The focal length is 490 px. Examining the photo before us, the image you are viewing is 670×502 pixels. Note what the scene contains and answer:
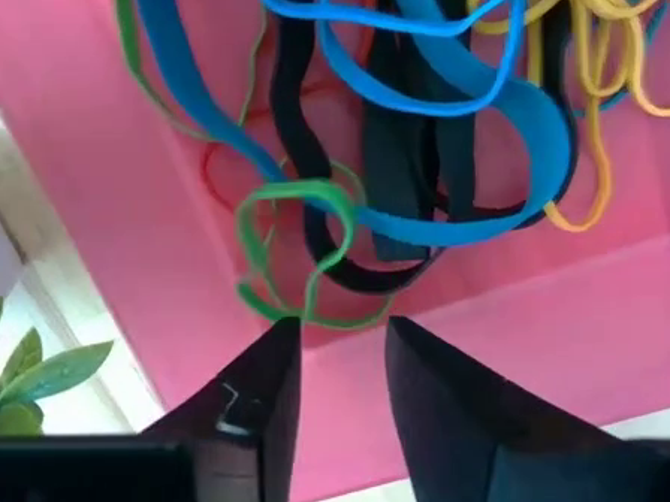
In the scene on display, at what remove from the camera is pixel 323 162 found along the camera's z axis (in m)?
0.158

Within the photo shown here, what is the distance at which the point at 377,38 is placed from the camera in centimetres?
14.1

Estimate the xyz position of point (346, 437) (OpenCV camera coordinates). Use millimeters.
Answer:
(4, 77, 200)

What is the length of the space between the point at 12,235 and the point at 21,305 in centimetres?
2.9

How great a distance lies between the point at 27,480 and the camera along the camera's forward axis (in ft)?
0.107

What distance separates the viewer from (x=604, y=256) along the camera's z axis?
175 mm

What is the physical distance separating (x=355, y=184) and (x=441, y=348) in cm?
8.5

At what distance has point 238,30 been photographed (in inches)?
5.85

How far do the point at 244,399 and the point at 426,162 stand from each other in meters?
0.112

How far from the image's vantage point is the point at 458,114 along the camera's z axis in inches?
5.32

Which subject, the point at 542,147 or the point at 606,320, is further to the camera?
the point at 606,320

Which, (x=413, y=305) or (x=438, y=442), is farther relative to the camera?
(x=413, y=305)

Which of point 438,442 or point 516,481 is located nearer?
point 516,481

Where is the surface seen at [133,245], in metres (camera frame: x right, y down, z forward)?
(-0.072, -0.002, 0.170)

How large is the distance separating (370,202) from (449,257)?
0.039 m

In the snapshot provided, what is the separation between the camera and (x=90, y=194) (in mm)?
164

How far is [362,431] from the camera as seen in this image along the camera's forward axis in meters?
0.199
